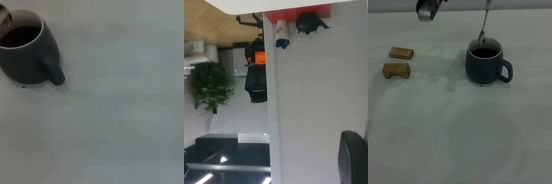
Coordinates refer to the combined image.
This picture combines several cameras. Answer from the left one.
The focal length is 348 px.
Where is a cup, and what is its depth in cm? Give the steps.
Position in the image: (22, 50)
Edges: (0, 65), (54, 38)
Apparent size = √((54 - 0)² + (65 - 38)²) = 60 px
Real size ≈ 9.0 cm
Distance from the camera = focal length · real size / apparent size = 348 · 9.0 / 60 = 52.2 cm
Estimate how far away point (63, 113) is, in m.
0.534
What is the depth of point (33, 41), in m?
0.492
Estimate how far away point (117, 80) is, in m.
0.565
